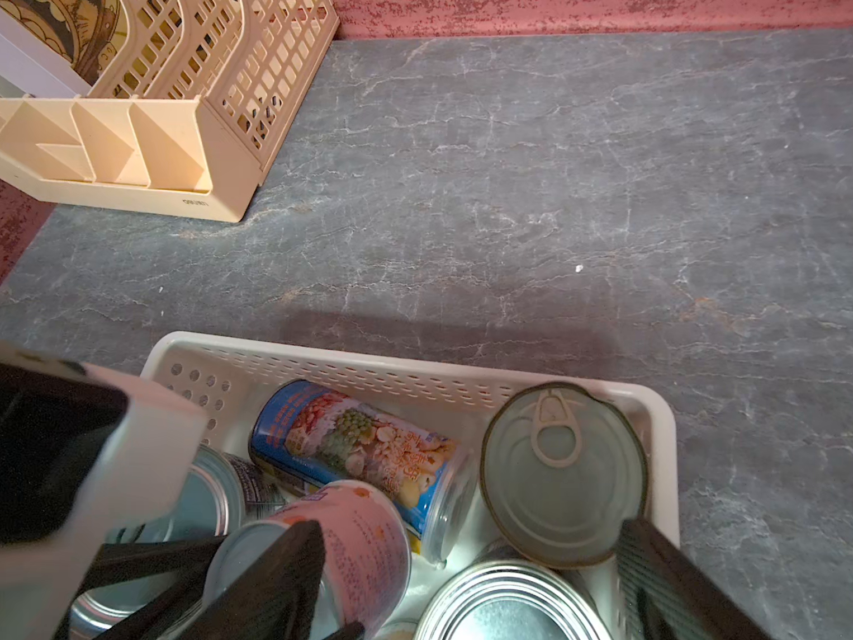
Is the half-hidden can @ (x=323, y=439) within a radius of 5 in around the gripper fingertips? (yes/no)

No.

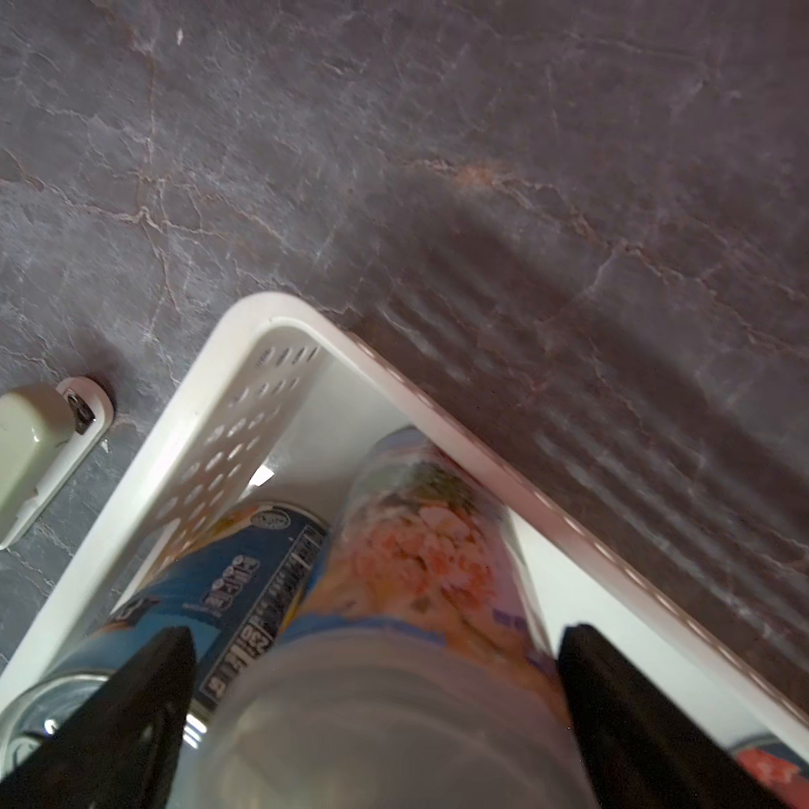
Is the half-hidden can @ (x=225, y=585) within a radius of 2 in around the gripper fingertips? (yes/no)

No.

